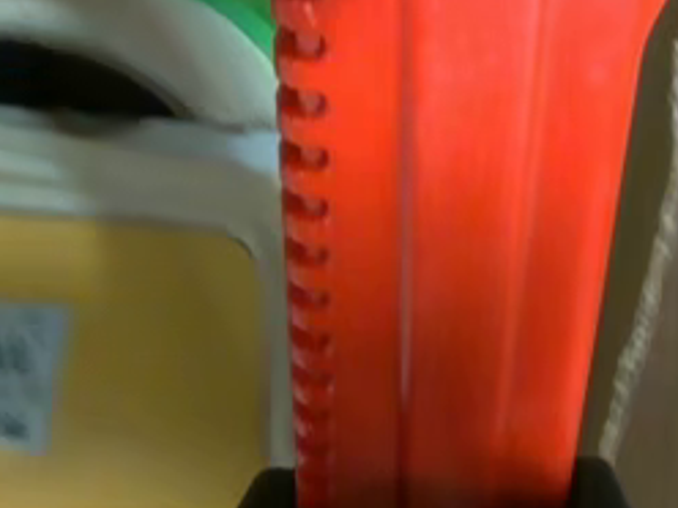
From this vantage point, how far off is the spot at pixel x=277, y=370?
Answer: 11.9 cm
Check which of the spot at pixel x=154, y=443 and the spot at pixel x=367, y=307 is farther from the camera.
Answer: the spot at pixel x=154, y=443
Quick one: the spot at pixel x=135, y=217 nearer the lens than the spot at pixel x=269, y=501? Yes or no?
Answer: no
